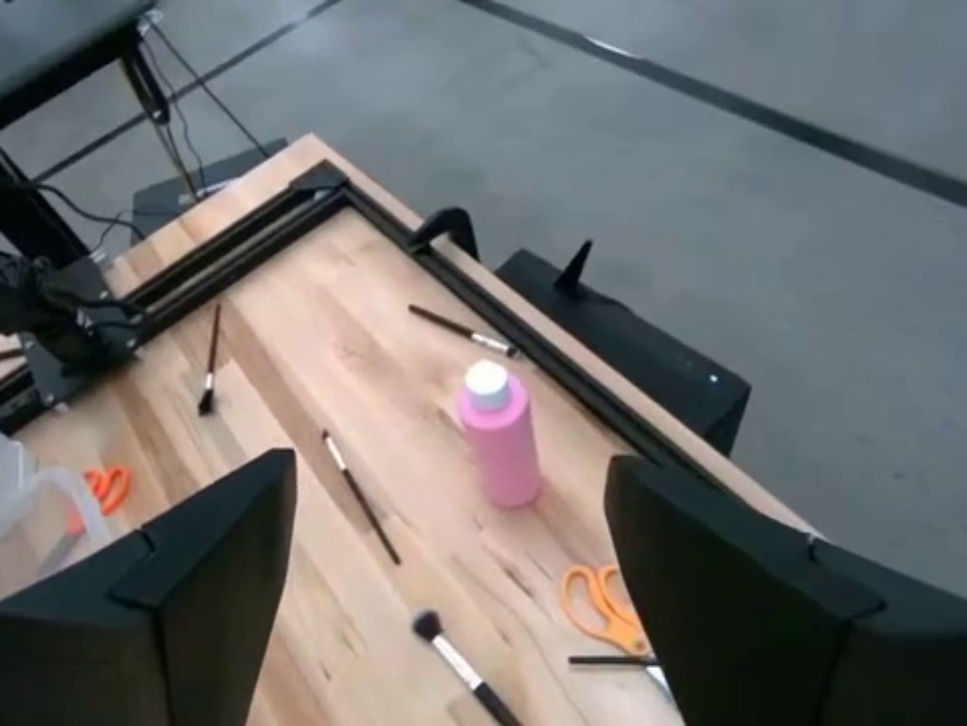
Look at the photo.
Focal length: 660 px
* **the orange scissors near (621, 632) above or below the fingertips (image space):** below
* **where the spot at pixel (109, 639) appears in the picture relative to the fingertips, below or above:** below
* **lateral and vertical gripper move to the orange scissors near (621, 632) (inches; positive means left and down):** [-6, +11]
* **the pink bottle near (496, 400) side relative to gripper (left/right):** right
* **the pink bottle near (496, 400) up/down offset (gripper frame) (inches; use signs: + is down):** +5
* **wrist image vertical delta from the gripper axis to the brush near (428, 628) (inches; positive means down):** +12
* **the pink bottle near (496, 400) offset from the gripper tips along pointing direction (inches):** 12
